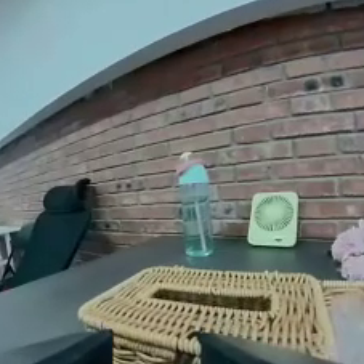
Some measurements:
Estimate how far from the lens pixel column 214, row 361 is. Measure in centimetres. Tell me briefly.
Pixel column 214, row 361 sits 8.4cm from the camera.
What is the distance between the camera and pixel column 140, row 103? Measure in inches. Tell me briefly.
The camera sees pixel column 140, row 103 at a depth of 39.2in.
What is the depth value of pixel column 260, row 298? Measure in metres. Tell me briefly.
Pixel column 260, row 298 lies at roughly 0.181m from the camera.
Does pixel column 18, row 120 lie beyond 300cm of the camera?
no
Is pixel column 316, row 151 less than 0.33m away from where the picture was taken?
no
